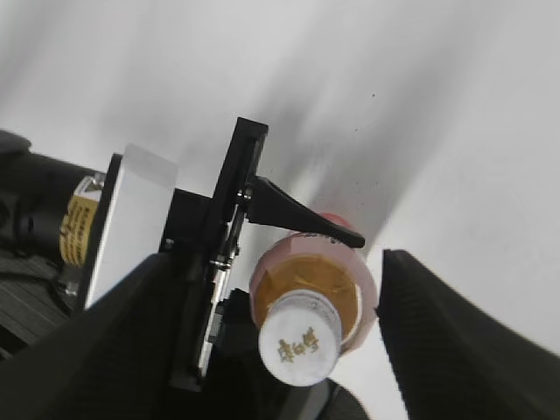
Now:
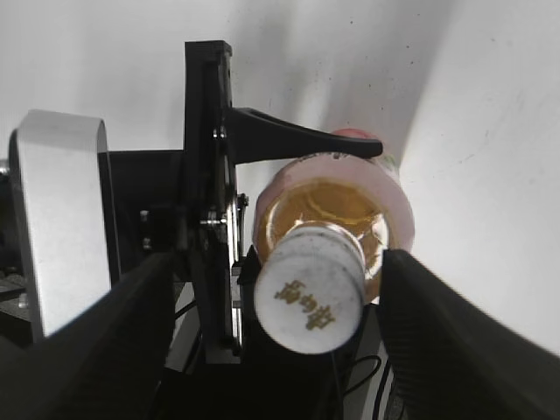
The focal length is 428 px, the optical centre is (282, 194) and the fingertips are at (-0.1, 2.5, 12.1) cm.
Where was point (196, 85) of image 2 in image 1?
[236, 151]
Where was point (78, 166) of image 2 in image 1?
[156, 198]
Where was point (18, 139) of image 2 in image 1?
[121, 165]
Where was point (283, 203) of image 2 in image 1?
[286, 266]
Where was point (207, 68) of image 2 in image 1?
[248, 141]
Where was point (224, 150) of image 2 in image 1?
[245, 208]
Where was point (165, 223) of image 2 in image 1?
[182, 255]
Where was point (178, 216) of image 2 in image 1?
[195, 252]
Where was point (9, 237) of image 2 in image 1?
[43, 227]
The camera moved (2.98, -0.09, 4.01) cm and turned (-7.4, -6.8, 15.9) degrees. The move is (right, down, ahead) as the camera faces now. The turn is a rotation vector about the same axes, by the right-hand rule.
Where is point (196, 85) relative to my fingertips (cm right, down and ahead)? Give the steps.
Same point in image 1: (236, 151)
Lens distortion: small
With the camera's turn undone = (236, 151) rotated by (7.4, 6.8, -15.9) degrees = (268, 103)
Shift in x = 268 − 196 = 72 px
Pixels from centre = 268 − 282 = -14 px
Depth = (focal length × move right − pixels from centre × move ahead) ÷ shift = (428 × 2.98 − (-14) × 4.01) ÷ 72 = (1275.44 − (-56.14)) ÷ 72 = 1331.58 ÷ 72 = 18.5 cm
Right of the camera = (x − centre x) × depth ÷ focal length = (196 − 282) × 18.5 ÷ 428 = -3.7 cm
Down from the camera = (y − centre y) × depth ÷ focal length = (85 − 194) × 18.5 ÷ 428 = -4.7 cm
Offset = (right, down, depth) − fingertips = (-3.7, -4.7, 18.5) − (-0.1, 2.5, 12.1) = (-3.6, -7.2, 6.4) cm
Would the fingertips close on that exact spot? no
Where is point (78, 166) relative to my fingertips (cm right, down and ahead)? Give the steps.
Same point in image 1: (156, 198)
Lens distortion: small
With the camera's turn undone = (156, 198) rotated by (7.4, 6.8, -15.9) degrees = (207, 171)
Shift in x = 207 − 78 = 129 px
Pixels from centre = 207 − 282 = -75 px
Depth = (focal length × move right − pixels from centre × move ahead) ÷ shift = (428 × 2.98 − (-75) × 4.01) ÷ 129 = (1275.44 − (-300.75)) ÷ 129 = 1576.19 ÷ 129 = 12.2 cm
Right of the camera = (x − centre x) × depth ÷ focal length = (78 − 282) × 12.2 ÷ 428 = -5.8 cm
Down from the camera = (y − centre y) × depth ÷ focal length = (166 − 194) × 12.2 ÷ 428 = -0.8 cm
Offset = (right, down, depth) − fingertips = (-5.8, -0.8, 12.2) − (-0.1, 2.5, 12.1) = (-5.7, -3.3, 0.1) cm
Would the fingertips close on that exact spot? no
